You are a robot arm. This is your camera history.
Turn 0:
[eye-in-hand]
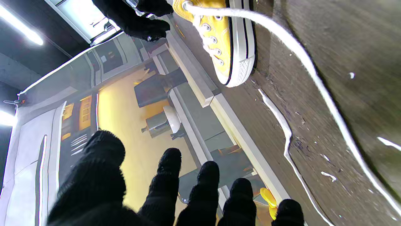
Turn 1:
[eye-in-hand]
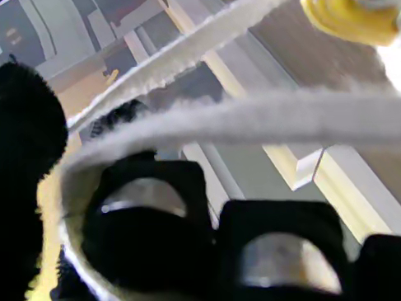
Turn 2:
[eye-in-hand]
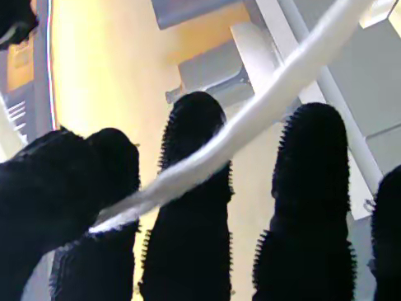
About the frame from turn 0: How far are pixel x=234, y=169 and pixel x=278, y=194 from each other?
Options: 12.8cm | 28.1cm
12.8cm
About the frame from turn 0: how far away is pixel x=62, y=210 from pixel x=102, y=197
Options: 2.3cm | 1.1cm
1.1cm
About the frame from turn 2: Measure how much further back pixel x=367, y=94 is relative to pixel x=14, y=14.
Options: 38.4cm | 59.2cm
38.4cm
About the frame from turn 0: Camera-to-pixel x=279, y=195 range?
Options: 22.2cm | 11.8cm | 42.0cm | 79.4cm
42.0cm
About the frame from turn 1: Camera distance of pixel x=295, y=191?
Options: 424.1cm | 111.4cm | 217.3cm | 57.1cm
57.1cm
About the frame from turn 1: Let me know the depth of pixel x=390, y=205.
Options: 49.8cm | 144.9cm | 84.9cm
49.8cm
